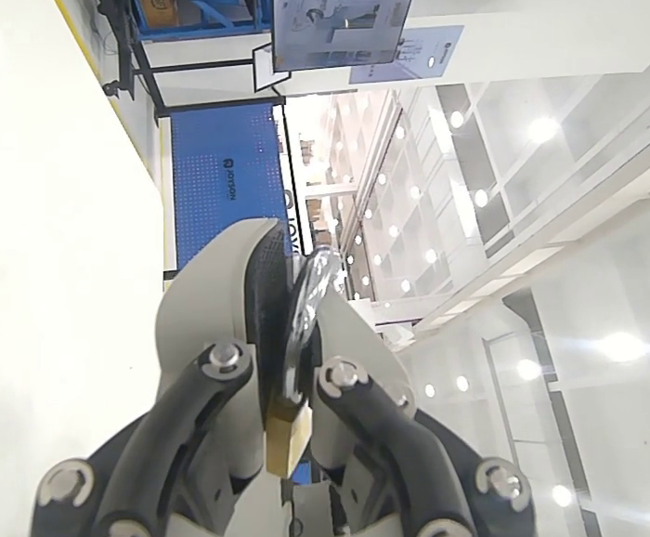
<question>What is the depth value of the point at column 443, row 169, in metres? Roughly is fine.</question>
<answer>5.72 metres.</answer>
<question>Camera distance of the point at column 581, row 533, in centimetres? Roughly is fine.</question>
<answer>453 centimetres.</answer>
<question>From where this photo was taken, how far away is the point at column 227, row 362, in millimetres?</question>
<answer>87 millimetres.</answer>
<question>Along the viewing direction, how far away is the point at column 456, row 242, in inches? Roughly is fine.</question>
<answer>230 inches.</answer>
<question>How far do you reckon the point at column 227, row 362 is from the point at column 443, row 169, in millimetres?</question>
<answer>5972 millimetres.</answer>
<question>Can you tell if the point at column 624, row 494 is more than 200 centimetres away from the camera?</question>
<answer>Yes.</answer>
